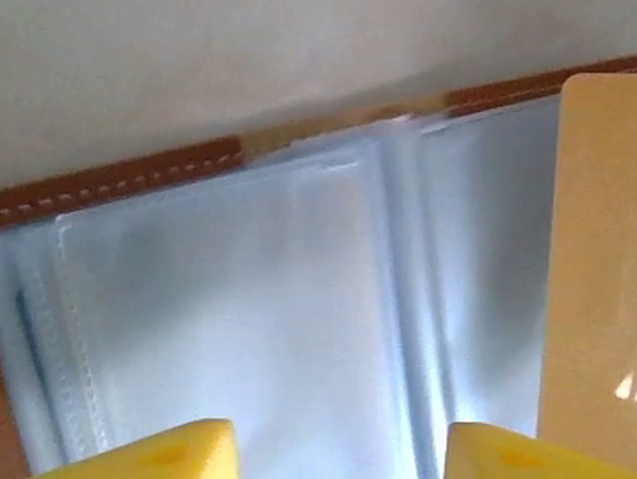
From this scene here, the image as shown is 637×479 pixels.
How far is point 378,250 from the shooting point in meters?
0.13

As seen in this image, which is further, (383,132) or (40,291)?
(383,132)

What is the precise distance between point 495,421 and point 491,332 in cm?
2.1

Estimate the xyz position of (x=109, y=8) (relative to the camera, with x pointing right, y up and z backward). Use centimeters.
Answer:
(-3.4, 3.8, -11.3)

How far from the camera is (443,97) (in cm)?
14.4

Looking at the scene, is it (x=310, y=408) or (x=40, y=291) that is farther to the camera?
(x=310, y=408)

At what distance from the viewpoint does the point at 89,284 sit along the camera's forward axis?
0.363ft

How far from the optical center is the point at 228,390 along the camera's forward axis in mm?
123

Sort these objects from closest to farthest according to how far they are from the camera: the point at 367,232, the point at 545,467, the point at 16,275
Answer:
1. the point at 545,467
2. the point at 16,275
3. the point at 367,232

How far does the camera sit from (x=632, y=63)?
0.17 m

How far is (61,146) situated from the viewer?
114mm

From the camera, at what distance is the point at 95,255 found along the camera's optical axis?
11.0 centimetres

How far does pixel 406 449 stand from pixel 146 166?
0.252ft

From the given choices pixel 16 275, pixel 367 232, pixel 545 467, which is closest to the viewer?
pixel 545 467

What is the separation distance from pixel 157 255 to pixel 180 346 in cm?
1.6

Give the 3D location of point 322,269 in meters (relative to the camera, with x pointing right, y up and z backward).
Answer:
(0.001, -0.005, -0.128)

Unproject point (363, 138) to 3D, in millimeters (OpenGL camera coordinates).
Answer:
(9, 20, -136)

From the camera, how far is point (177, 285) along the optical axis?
0.12 metres

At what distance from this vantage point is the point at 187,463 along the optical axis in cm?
7.8

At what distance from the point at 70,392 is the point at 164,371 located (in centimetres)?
1.5

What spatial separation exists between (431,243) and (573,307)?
0.03 meters

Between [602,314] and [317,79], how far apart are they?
0.221 feet
